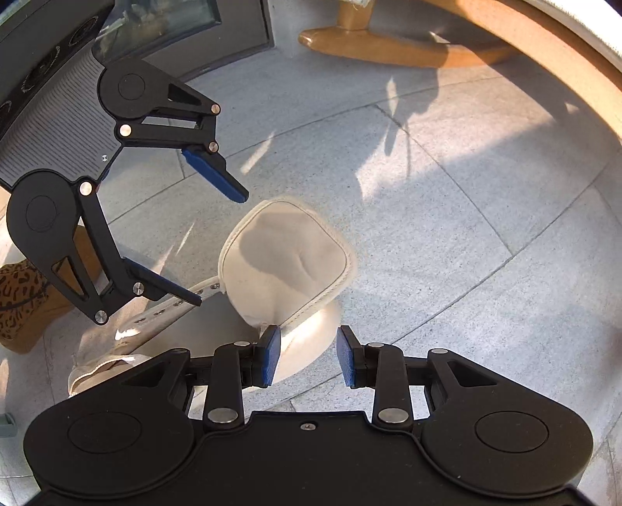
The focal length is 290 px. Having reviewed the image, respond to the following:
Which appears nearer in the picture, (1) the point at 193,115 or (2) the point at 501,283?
(1) the point at 193,115

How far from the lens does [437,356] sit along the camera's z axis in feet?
0.277

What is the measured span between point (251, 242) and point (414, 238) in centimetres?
18.7

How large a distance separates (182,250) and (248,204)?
9.5 centimetres

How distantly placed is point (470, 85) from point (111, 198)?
0.670 metres

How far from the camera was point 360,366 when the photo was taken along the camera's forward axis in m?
0.094

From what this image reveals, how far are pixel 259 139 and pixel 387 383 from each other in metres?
0.379

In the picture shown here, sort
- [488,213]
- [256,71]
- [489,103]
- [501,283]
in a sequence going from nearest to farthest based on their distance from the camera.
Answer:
1. [501,283]
2. [488,213]
3. [489,103]
4. [256,71]

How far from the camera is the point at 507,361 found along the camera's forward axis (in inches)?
9.24

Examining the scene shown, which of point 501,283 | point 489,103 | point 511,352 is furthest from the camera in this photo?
point 489,103

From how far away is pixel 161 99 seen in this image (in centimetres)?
14.1

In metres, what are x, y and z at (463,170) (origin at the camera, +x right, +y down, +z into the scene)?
(0.206, -0.122, 0.336)

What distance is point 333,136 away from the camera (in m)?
0.371

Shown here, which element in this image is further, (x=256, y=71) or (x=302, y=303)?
(x=256, y=71)

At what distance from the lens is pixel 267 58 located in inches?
19.20

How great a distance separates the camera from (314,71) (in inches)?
17.75

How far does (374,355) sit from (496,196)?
33.3 cm

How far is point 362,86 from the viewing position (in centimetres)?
42.1

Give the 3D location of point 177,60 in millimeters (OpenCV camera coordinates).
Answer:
(-261, -397, 430)

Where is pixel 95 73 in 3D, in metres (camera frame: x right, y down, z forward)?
(-0.118, -0.103, 0.101)

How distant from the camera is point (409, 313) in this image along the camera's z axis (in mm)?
267

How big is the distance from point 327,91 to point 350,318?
364mm

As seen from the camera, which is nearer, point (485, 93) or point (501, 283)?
point (501, 283)
